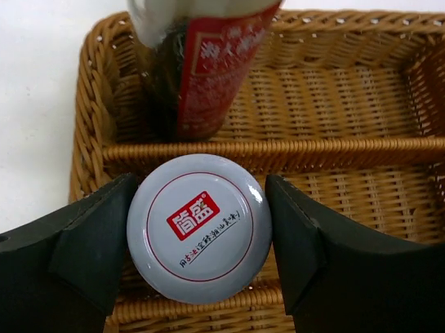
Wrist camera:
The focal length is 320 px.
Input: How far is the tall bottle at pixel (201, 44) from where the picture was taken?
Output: 11.6 cm
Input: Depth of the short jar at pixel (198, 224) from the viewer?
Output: 12.4 cm
